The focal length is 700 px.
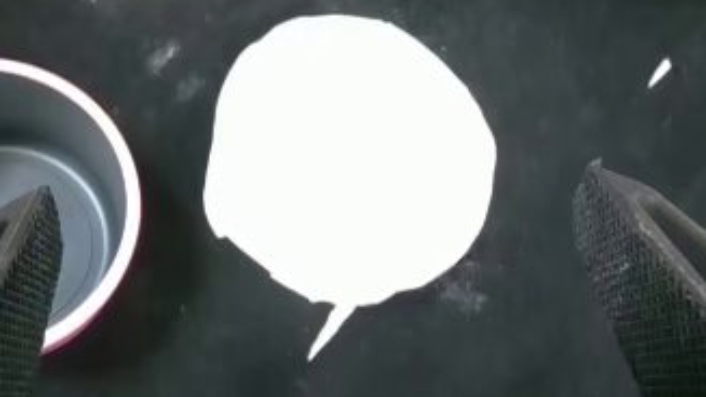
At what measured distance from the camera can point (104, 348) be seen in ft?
0.743

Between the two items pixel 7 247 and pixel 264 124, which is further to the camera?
pixel 264 124

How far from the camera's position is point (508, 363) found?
27.8 centimetres

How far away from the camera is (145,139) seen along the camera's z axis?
0.837ft

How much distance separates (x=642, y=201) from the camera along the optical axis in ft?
0.367

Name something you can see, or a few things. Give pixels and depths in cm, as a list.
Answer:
- white ridged disc [350, 162]: 24.5 cm

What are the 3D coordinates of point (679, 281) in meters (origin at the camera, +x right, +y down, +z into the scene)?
(0.042, 0.011, 0.097)

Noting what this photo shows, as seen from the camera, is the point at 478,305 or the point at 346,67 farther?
the point at 478,305

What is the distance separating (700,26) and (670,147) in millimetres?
74

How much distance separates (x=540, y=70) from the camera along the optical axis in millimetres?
331

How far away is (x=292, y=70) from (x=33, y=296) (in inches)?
6.28

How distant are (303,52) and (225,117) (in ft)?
0.130

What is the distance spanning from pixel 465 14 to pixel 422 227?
0.410ft

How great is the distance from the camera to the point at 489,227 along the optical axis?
295 millimetres

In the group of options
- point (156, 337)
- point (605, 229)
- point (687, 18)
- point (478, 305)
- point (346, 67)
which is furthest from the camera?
point (687, 18)

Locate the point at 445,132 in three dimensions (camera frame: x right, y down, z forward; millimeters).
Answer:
(33, -24, 262)

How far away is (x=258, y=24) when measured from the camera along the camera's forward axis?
0.939 ft

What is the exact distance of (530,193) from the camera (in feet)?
1.009
